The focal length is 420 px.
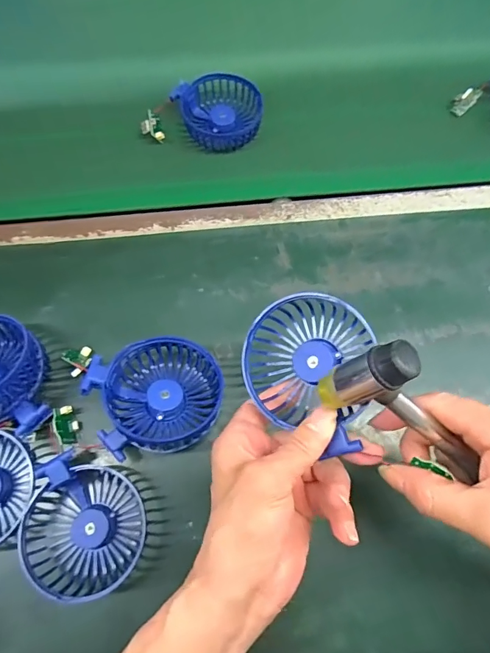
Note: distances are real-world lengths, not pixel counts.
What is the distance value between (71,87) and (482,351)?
2.657ft

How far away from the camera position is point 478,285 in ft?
1.344

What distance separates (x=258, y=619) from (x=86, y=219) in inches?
14.68

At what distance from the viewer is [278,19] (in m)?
0.771

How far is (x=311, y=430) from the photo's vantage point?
0.823ft

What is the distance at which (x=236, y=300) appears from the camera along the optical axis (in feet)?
1.299

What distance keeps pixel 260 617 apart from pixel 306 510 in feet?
0.208

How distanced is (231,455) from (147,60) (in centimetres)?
79.8

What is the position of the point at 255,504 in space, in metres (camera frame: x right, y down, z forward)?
(0.005, 0.092, 0.217)

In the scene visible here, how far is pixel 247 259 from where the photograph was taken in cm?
41.2

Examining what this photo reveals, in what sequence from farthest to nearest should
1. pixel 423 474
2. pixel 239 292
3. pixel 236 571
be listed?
pixel 239 292 > pixel 423 474 > pixel 236 571

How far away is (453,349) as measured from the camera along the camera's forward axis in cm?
39.1

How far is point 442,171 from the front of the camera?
639 mm

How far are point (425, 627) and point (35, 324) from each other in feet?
1.334

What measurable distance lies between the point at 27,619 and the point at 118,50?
0.850m

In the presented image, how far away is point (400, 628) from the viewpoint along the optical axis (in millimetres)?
315

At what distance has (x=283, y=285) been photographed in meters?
0.405

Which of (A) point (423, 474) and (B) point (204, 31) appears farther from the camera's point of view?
(B) point (204, 31)

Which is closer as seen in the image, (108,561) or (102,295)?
(108,561)

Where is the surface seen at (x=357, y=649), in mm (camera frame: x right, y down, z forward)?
(81, 233, 302)

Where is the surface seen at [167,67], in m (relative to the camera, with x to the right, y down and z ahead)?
(-0.146, -0.490, 0.792)

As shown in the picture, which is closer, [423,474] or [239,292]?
[423,474]

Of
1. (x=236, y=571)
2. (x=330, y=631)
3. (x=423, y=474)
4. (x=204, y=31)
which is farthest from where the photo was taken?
(x=204, y=31)
